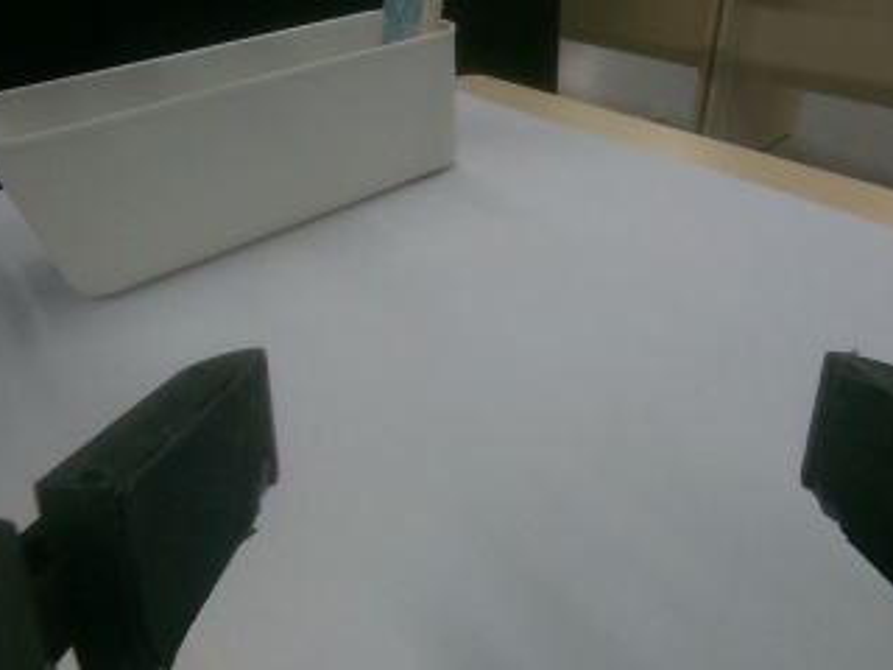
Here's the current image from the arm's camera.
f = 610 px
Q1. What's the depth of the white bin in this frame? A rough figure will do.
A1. approximately 32 centimetres

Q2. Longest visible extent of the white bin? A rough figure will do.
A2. approximately 26 centimetres

